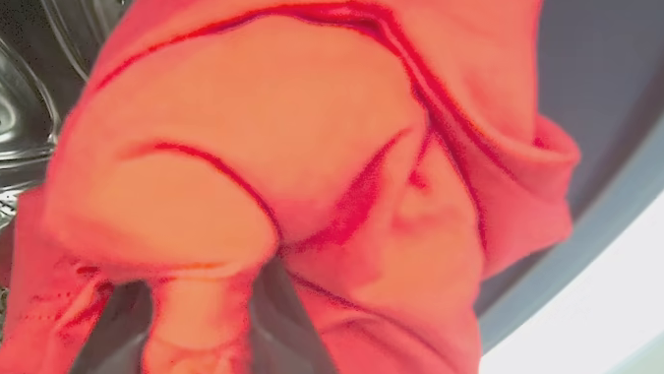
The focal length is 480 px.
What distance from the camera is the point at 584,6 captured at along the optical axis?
14.0cm

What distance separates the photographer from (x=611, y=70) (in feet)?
0.46

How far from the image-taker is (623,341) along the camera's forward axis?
9.24 inches

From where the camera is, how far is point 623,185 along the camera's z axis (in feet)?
0.48

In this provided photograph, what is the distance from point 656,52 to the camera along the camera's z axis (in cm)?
12.9

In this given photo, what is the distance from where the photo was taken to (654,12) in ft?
0.42
